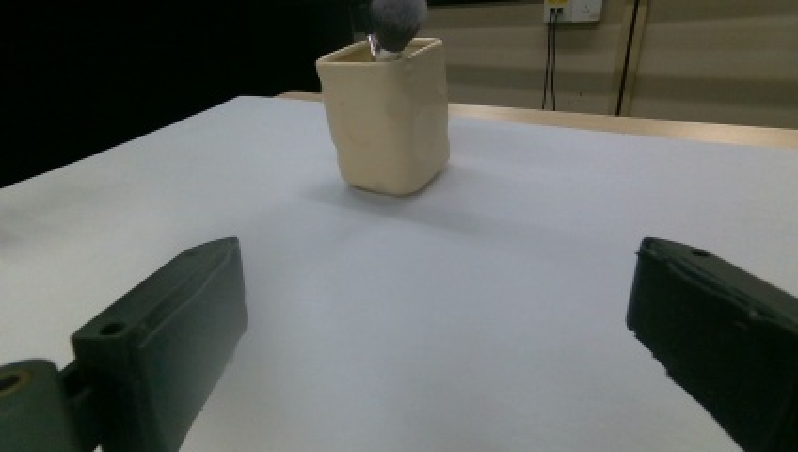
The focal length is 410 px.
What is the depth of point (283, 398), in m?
0.195
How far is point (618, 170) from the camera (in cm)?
33.1
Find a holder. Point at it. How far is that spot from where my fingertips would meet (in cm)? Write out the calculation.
Where the fingertips would meet: at (430, 248), depth ≈ 11.2 cm
Holder: at (386, 113), depth ≈ 29.2 cm
Ahead = object depth − fingertip depth = 29.2 − 11.2 = 18.0 cm
Right of the fingertips ≈ -1.7 cm
Down from the fingertips ≈ -8.6 cm
Straight-line distance = √(ahead² + right² + down²) = √(18.0² + (-1.7)² + (-8.6)²) = 20.0 cm
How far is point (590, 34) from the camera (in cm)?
130.5
